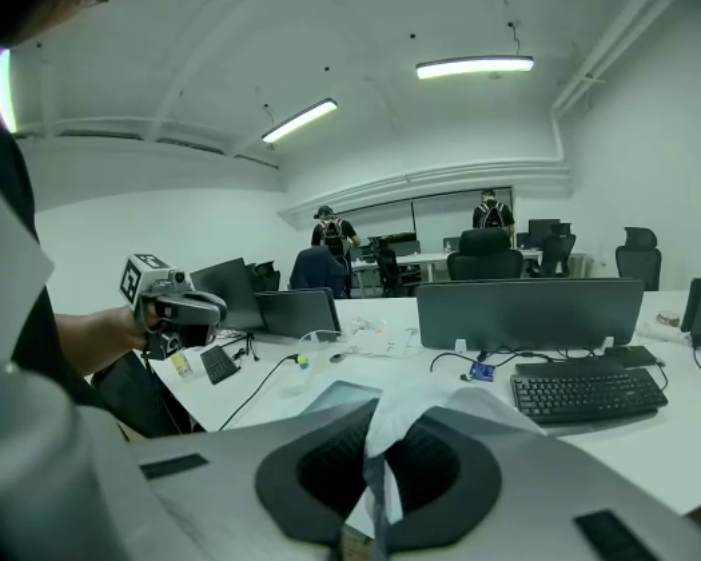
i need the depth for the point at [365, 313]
around 120 cm

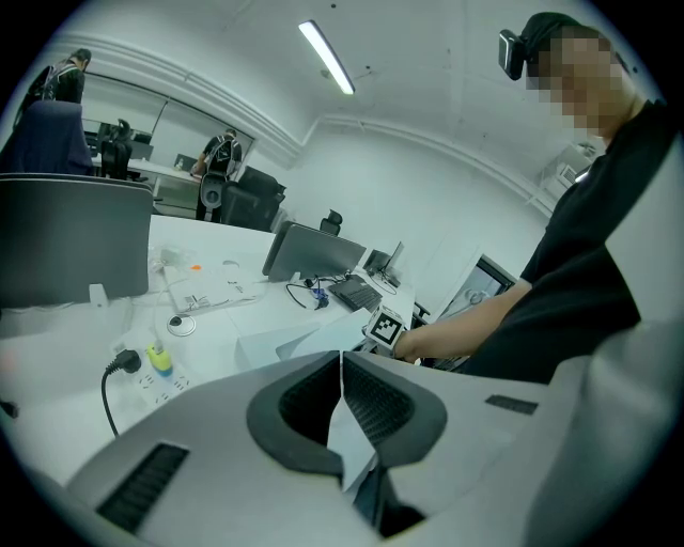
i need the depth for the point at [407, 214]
around 238 cm

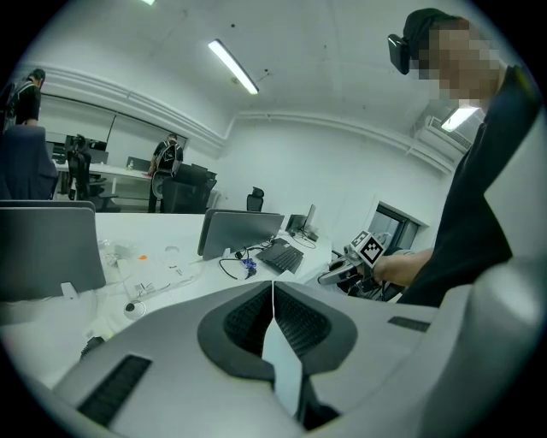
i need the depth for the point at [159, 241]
around 53 cm

